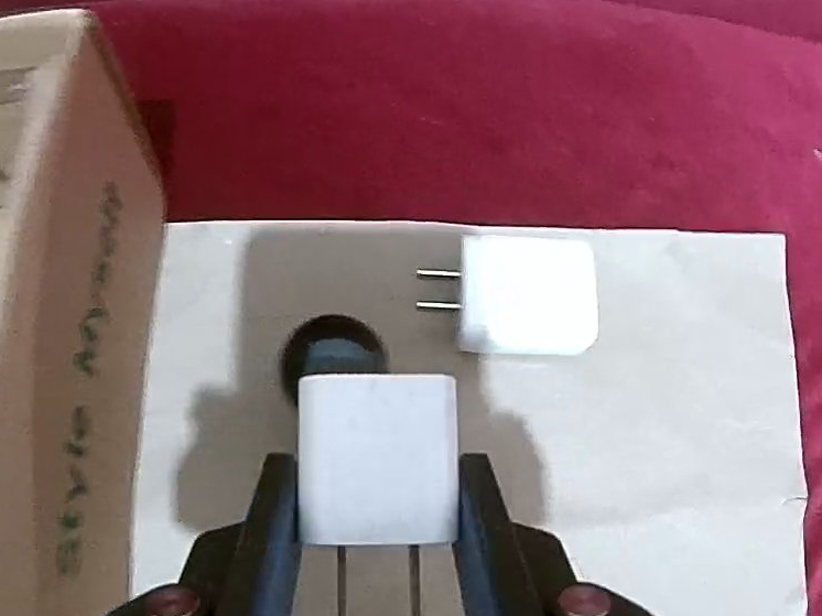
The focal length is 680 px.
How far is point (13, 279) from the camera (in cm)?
15.0
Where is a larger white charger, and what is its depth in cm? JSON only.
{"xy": [529, 296], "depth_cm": 24.0}
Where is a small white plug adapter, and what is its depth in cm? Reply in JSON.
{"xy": [377, 456], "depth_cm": 11.3}
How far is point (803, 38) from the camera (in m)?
0.356
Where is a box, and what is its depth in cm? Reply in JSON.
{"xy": [83, 305], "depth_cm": 19.2}
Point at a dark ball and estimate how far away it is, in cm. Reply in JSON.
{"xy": [331, 352], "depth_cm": 22.0}
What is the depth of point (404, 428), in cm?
11.4
